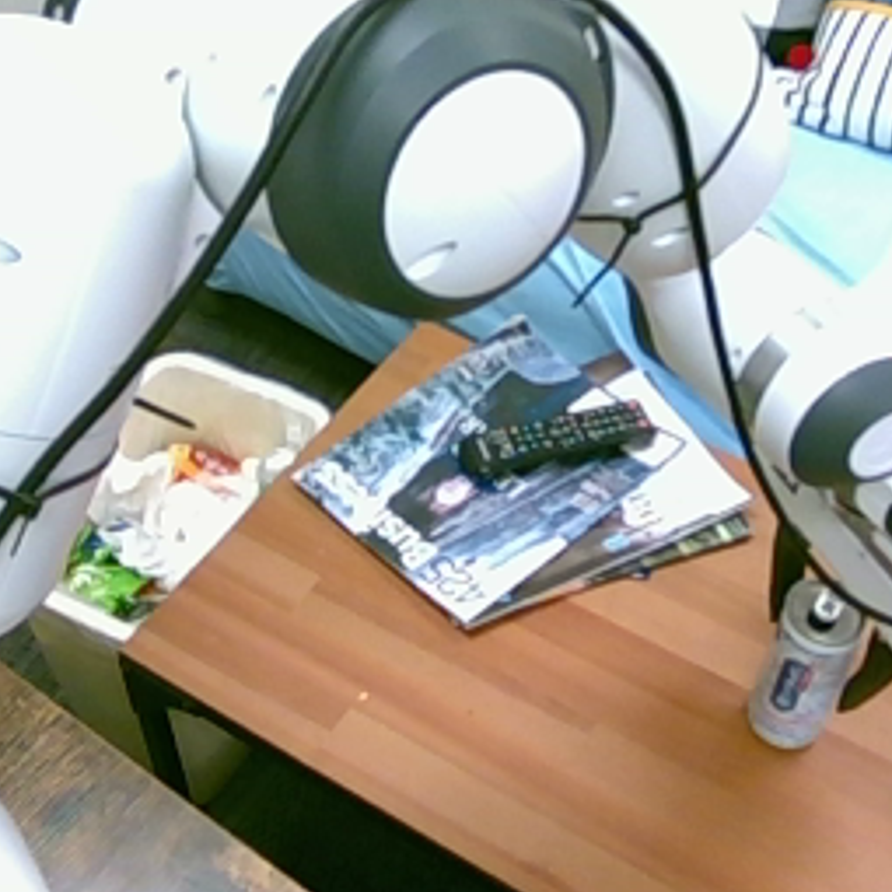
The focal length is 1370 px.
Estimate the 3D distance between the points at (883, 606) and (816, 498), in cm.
8.6
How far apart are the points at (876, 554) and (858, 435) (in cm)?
17.0
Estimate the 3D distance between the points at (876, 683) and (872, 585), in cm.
8.3
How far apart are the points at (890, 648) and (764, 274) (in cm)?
26.7
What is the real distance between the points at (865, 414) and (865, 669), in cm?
25.7
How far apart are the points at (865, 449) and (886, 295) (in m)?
0.08
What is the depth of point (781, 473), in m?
0.93
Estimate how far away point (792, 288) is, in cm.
73.5
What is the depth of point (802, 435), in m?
0.70
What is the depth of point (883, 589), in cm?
83.3
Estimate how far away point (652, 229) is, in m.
0.53
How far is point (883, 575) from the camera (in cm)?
83.1
